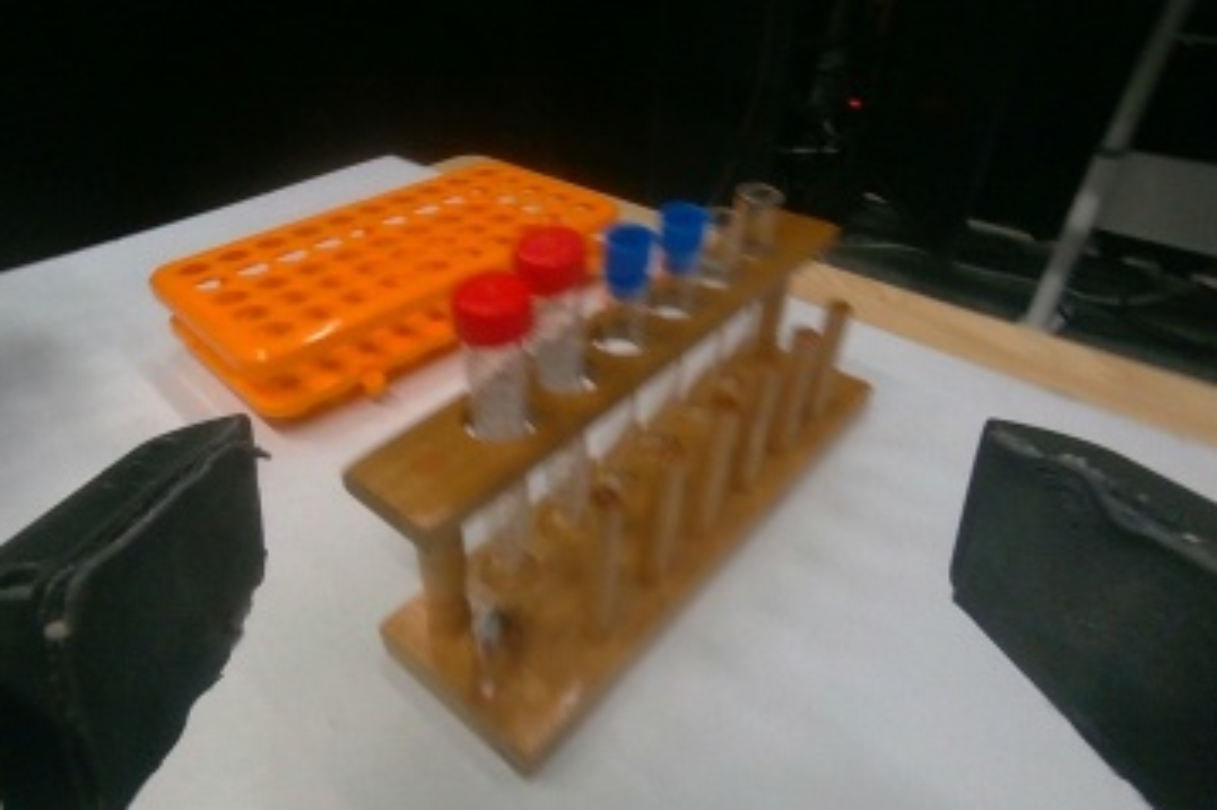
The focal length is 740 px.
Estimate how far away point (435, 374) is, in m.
0.387
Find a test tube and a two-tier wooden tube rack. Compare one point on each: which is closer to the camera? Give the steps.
Test tube: pixel (489, 296), depth ≈ 18.0 cm
Two-tier wooden tube rack: pixel (520, 693), depth ≈ 22.2 cm
Comparison: 18.0 < 22.2
Closer: test tube
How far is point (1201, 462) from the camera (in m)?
0.318
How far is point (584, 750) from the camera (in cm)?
22.1
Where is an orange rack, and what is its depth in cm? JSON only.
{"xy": [310, 303], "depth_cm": 35.3}
